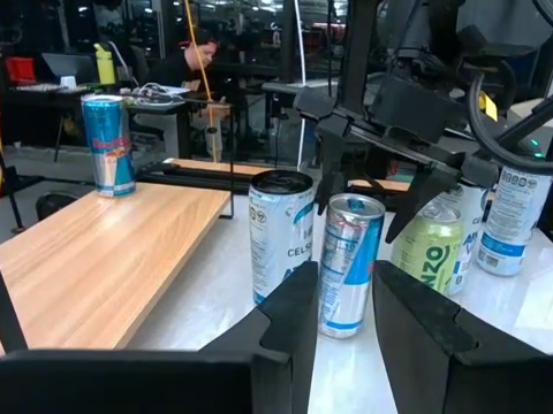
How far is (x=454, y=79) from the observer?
0.274 metres

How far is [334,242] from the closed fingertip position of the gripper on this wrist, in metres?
0.221

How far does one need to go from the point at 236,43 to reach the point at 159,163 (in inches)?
108.50

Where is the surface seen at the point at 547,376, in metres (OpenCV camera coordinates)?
(0.027, 0.017, 0.035)

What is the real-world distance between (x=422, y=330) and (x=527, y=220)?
46.2cm

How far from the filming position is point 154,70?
2.436 m

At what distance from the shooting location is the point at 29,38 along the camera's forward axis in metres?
2.300

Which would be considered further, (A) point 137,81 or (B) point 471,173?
(A) point 137,81

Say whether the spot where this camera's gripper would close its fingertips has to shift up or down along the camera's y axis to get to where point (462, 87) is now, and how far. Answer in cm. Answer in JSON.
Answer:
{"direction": "up", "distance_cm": 11.2}

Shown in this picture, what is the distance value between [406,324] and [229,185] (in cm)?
64.0

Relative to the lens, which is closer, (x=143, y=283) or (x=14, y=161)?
(x=143, y=283)

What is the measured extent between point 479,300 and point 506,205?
0.123 m

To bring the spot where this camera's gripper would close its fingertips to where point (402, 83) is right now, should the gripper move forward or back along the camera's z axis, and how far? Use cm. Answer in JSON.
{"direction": "forward", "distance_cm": 14.5}

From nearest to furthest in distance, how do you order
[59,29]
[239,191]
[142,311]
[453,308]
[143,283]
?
[453,308], [142,311], [143,283], [239,191], [59,29]

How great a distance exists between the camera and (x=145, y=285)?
0.359 meters

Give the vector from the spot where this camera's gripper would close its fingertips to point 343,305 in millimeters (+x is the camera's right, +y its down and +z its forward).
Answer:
(44, 72, 237)

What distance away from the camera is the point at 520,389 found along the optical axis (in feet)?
0.129

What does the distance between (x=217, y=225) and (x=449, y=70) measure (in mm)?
397

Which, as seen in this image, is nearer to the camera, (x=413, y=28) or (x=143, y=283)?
(x=413, y=28)

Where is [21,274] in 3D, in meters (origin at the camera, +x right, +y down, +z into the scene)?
(-0.239, 0.064, 0.368)

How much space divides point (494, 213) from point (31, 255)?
0.534 metres

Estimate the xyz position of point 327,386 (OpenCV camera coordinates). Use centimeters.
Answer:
(4.4, 15.4, 31.2)

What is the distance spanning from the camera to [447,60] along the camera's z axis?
28.0 cm

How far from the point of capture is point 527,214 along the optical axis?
16.83 inches

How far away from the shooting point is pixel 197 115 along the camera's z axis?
237.7 cm

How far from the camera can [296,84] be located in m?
1.111

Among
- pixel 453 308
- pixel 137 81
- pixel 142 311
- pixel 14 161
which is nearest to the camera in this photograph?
pixel 453 308
